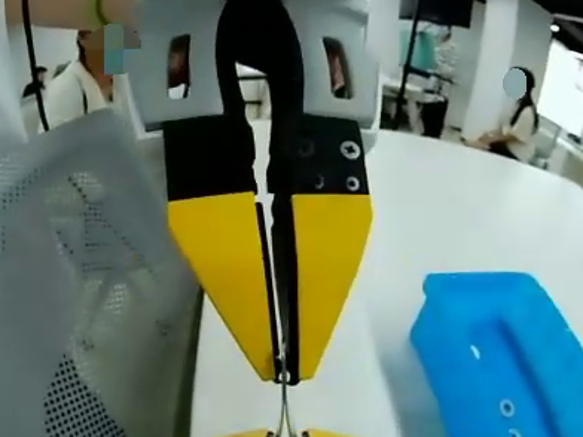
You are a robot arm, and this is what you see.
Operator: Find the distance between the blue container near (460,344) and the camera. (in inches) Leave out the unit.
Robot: 5.9
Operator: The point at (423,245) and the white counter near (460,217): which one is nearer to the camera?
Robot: point at (423,245)
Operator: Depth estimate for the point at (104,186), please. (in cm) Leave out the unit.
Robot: 19.8
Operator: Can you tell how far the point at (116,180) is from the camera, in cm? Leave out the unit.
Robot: 20.8
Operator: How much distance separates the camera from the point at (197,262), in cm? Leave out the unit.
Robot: 6.8
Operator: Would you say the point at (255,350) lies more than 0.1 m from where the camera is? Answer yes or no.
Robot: no
